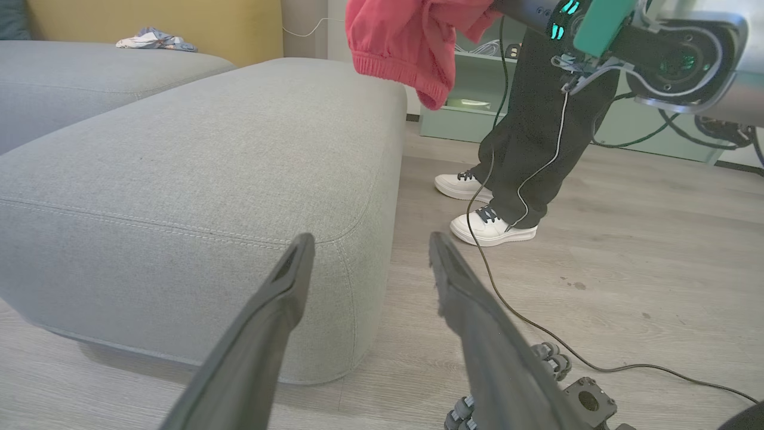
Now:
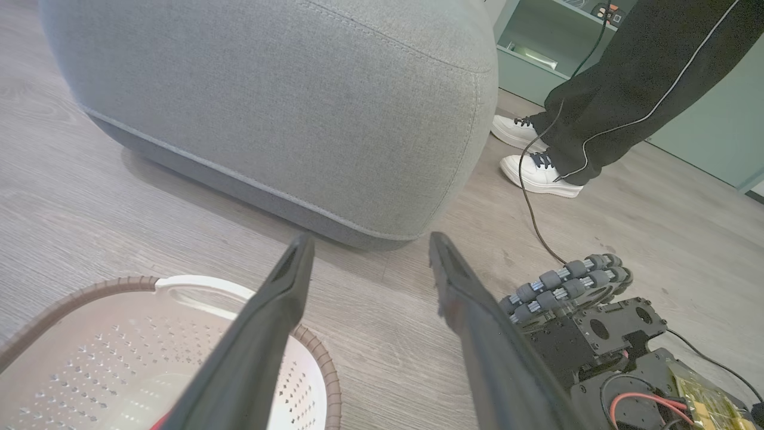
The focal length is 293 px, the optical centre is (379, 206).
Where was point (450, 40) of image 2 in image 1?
[307, 218]
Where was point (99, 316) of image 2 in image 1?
out of view
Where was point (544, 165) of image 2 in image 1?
[491, 219]
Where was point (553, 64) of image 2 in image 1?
[485, 104]
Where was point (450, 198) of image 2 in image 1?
[365, 332]
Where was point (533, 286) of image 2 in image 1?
[467, 402]
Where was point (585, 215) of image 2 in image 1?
[547, 253]
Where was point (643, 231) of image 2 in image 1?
[611, 251]
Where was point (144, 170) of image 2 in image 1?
[97, 350]
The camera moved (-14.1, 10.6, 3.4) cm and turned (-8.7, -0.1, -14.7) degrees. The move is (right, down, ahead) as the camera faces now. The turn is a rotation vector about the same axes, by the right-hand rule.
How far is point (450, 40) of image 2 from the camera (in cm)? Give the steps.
In image 1: (307, 218)
Lens distortion: small
Corrected for the turn = (307, 218) rotated by (8.7, 0.1, 14.7) degrees = (312, 155)
Shift in x = 312 - 450 = -138 px
Pixels from centre = 312 - 379 = -67 px
Depth = (focal length * move right - pixels from centre * move ahead) / shift = (293 * (-14.1) - (-67) * 3.4) / (-138) = (-4131.3 - (-227.8)) / (-138) = -3903.5 / (-138) = 28.3 cm
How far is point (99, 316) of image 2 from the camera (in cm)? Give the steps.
In image 1: out of view, so can't triangulate
Depth by eye ~ 21.2 cm
